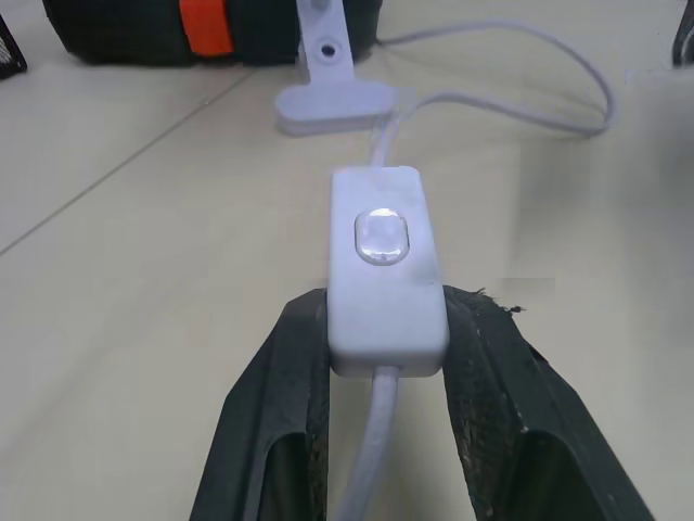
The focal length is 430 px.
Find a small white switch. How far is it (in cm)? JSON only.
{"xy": [382, 241], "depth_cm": 9.2}
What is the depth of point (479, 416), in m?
0.068
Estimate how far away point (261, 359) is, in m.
0.069
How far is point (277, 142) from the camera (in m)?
0.261
